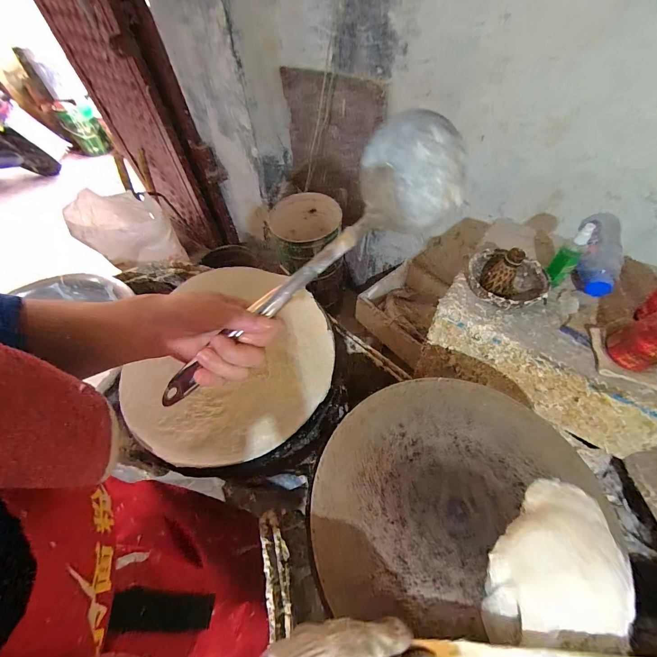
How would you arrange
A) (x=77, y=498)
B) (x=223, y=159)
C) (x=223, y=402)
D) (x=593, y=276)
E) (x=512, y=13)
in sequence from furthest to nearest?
1. (x=223, y=159)
2. (x=512, y=13)
3. (x=593, y=276)
4. (x=223, y=402)
5. (x=77, y=498)

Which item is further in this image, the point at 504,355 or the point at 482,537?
the point at 504,355

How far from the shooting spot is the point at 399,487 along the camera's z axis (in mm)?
435

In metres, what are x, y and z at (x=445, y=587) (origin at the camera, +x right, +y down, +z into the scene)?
(0.138, 0.304, 0.372)

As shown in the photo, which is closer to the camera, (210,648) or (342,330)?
(210,648)

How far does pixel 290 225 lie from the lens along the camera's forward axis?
4.979 feet

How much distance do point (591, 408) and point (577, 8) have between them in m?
0.88

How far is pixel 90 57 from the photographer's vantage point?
140.9 cm

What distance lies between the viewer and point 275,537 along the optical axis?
1.631 feet

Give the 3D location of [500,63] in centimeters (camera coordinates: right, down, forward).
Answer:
(46.4, -71.2, 85.3)

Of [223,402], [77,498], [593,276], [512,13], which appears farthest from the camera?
[512,13]

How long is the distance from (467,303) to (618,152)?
0.66 metres

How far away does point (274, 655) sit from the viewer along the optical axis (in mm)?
282

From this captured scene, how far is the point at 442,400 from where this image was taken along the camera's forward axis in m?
0.50

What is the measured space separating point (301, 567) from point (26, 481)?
51.5 centimetres

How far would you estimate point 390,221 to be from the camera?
303mm

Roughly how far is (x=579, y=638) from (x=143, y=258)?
56.87 inches

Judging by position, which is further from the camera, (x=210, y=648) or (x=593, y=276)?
(x=593, y=276)

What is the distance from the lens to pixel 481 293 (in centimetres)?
60.1

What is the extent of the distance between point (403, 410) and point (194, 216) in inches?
71.49

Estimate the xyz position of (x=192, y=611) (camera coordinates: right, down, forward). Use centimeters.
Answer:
(-15.6, 32.4, 36.3)

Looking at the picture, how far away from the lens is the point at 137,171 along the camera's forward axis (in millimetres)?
1977

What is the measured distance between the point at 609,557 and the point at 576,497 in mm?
66
